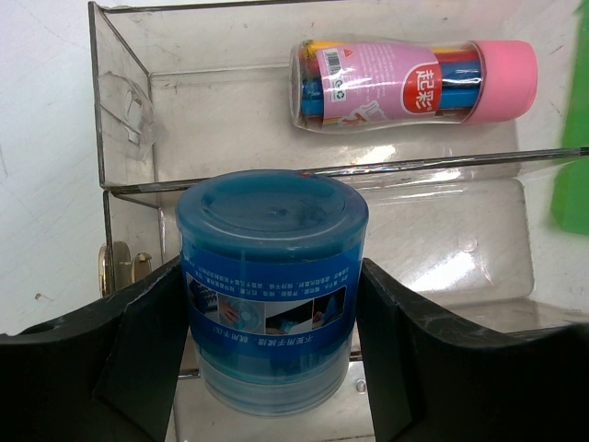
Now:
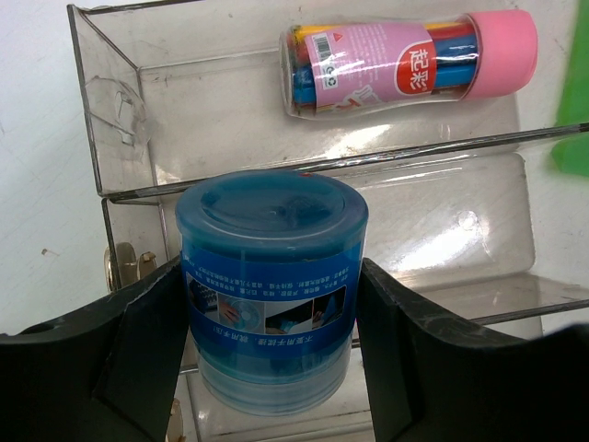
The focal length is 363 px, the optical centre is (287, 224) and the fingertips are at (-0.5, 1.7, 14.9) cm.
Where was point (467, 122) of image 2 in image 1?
[469, 147]
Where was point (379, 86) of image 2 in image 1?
[386, 102]
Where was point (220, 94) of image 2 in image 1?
[228, 104]
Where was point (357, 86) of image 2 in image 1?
[364, 101]
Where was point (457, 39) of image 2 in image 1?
[462, 63]
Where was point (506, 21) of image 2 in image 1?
[509, 50]
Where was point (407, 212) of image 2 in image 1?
[407, 230]
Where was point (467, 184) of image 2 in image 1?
[468, 207]
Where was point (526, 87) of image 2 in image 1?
[527, 114]
